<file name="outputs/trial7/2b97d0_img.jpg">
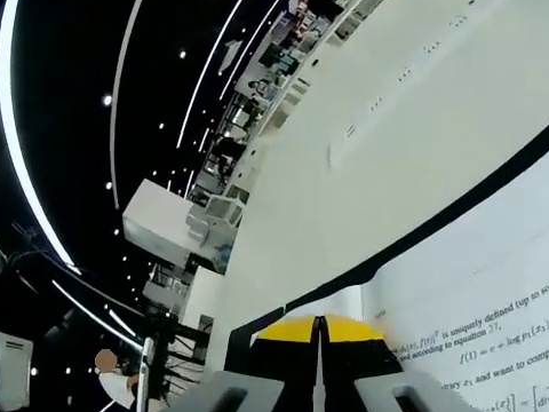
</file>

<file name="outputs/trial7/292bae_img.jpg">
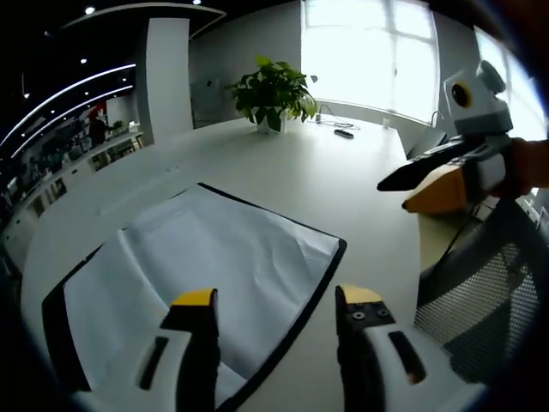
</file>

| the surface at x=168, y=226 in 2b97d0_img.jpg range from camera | 398.5 centimetres. |
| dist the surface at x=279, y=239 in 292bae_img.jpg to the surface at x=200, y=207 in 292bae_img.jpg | 14.9 centimetres. |
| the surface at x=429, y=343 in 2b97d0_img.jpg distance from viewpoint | 5.9 centimetres. |
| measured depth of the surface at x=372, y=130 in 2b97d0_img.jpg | 19.6 centimetres. |
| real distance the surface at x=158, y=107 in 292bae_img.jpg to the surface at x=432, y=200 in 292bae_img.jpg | 289.7 centimetres. |
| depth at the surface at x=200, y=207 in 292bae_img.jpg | 28.4 centimetres. |
